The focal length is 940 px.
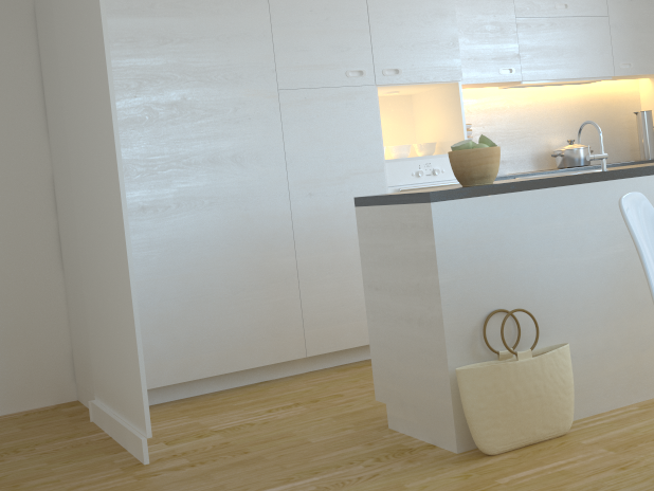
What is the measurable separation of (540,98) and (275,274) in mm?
2605

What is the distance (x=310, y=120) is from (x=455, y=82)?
100 cm

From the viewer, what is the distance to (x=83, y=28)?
3.98 meters

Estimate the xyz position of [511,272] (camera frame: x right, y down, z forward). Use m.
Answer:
(0.70, 0.10, 3.50)

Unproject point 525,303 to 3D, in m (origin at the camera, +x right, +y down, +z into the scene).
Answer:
(0.75, 0.22, 3.53)

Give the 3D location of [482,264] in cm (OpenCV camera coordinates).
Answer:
(57, 7, 344)

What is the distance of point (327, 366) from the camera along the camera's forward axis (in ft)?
17.3

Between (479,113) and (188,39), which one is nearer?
(188,39)

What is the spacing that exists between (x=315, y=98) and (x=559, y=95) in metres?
2.28

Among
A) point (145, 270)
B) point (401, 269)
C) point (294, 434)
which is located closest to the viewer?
point (401, 269)

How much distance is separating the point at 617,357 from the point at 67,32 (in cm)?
279

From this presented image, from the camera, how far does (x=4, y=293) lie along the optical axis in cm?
504

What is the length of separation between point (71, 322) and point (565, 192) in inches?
111

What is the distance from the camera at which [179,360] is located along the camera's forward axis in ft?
15.8

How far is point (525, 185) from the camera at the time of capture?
3.53 m

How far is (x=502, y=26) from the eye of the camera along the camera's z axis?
5.90m

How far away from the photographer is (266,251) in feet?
16.4

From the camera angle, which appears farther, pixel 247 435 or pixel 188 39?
pixel 188 39

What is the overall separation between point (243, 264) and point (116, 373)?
1.04 meters

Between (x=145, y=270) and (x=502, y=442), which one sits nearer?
(x=502, y=442)

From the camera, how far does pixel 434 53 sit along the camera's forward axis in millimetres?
5445

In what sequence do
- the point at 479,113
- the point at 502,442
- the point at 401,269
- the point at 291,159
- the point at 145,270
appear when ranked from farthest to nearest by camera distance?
the point at 479,113, the point at 291,159, the point at 145,270, the point at 401,269, the point at 502,442

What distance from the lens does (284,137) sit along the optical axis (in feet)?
16.6
